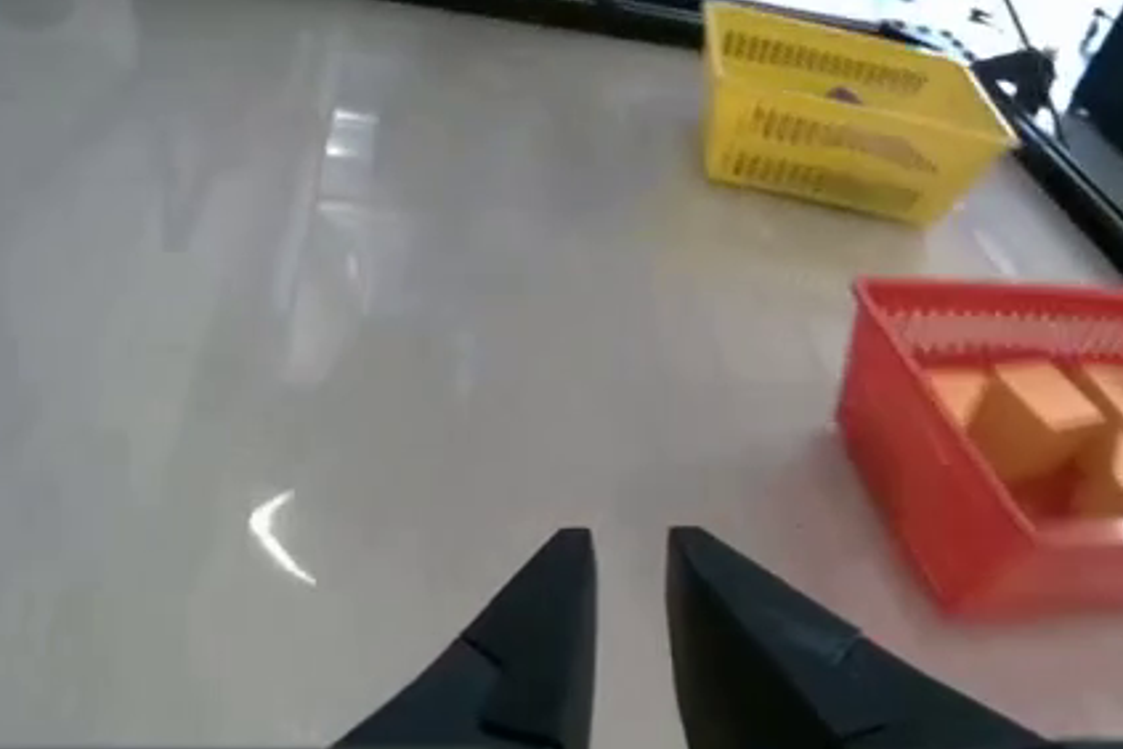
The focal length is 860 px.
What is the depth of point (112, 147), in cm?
37.0
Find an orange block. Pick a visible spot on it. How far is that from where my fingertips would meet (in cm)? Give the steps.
Where the fingertips would meet: at (650, 578), depth ≈ 10.9 cm
Orange block: at (1039, 420), depth ≈ 29.7 cm
Forward = object depth - fingertip depth = 29.7 - 10.9 = 18.8 cm
Right of the fingertips ≈ 15.3 cm
Down from the fingertips ≈ -2.2 cm
Straight-line distance = sqrt(forward^2 + right^2 + down^2) = sqrt(18.8^2 + 15.3^2 + (-2.2)^2) = 24.3 cm
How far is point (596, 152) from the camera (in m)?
0.447
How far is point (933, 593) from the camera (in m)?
0.270
